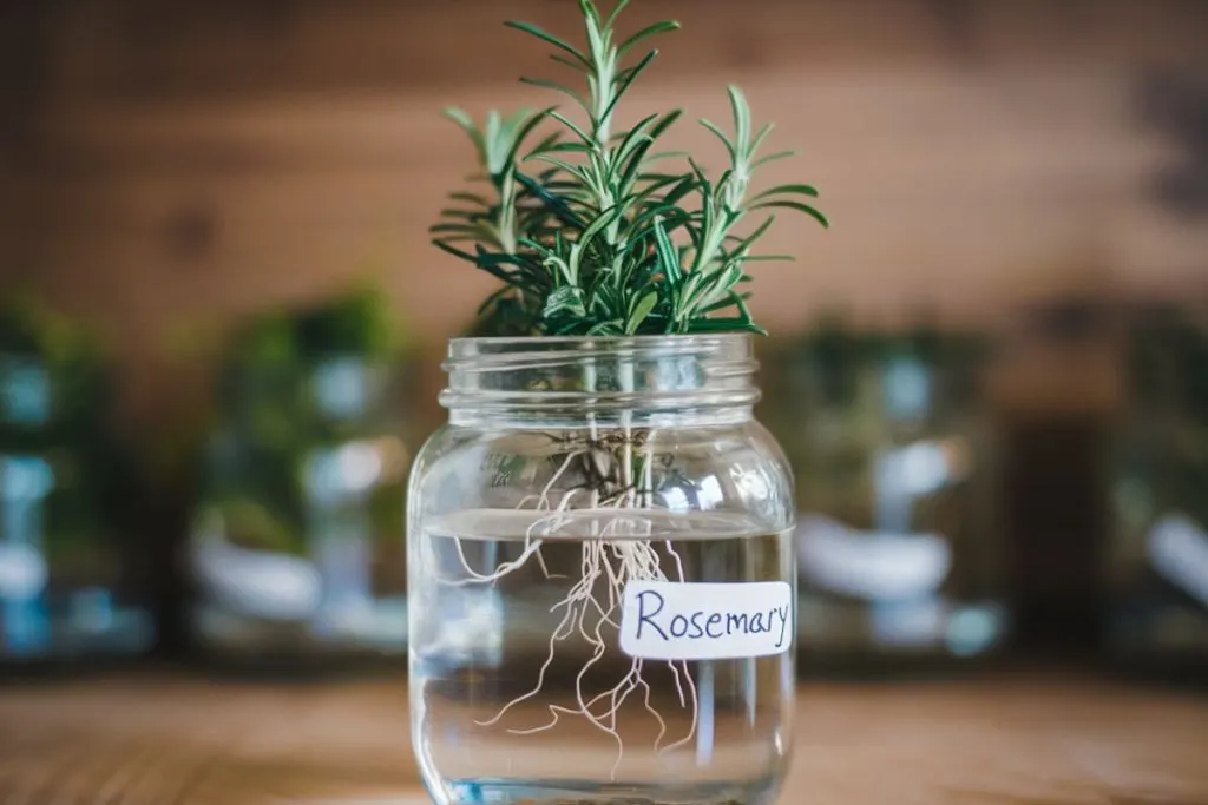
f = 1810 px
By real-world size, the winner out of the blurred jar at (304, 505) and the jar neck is the blurred jar.
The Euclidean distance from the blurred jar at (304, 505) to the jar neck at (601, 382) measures 20 cm.
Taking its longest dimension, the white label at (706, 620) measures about 4 cm.
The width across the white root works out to 6 cm.
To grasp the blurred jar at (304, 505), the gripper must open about 7 cm.
